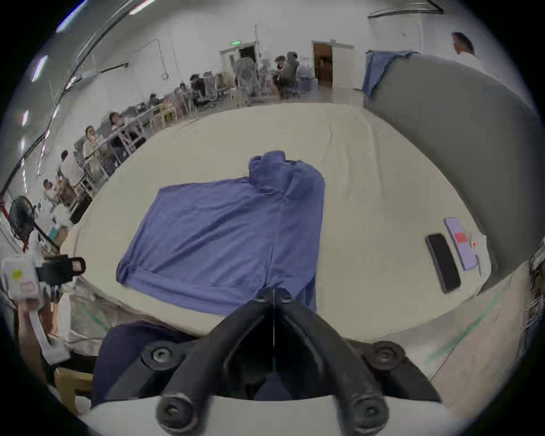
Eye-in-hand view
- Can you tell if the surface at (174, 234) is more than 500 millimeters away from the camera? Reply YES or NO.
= NO.
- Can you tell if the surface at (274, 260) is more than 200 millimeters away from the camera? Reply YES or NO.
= YES.
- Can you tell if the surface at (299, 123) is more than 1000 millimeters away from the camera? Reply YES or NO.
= NO.
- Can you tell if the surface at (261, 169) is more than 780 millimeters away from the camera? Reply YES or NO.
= NO.
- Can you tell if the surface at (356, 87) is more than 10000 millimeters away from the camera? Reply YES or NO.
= NO.
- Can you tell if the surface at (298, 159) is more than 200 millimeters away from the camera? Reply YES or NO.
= YES.
